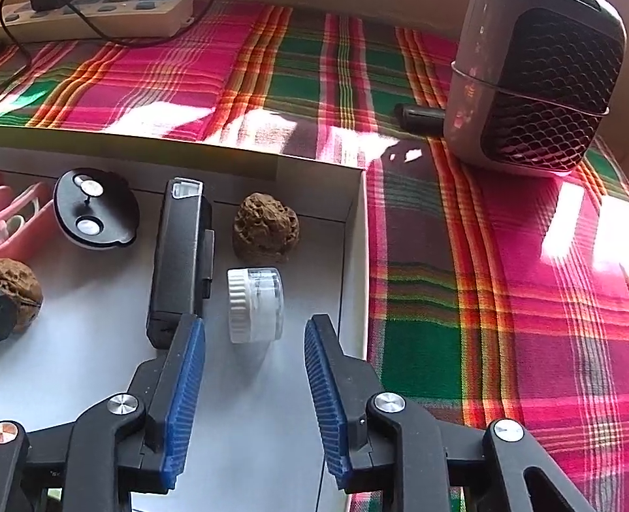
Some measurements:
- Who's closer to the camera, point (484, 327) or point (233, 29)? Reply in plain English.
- Weighing point (484, 327) against point (233, 29) for camera distance, the nearer is point (484, 327).
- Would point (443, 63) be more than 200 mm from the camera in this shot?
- yes
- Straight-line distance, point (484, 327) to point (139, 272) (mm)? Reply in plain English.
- The segment joining point (484, 327) and point (139, 272) has a length of 156 mm.
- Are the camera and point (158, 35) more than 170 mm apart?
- yes
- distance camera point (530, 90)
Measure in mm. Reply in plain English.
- The photo places point (530, 90) at a depth of 187 mm.
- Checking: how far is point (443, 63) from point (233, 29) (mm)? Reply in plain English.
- Taking depth into account, point (443, 63) and point (233, 29) are 203 mm apart.
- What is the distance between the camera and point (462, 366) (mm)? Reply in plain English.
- The camera is separated from point (462, 366) by 160 mm.
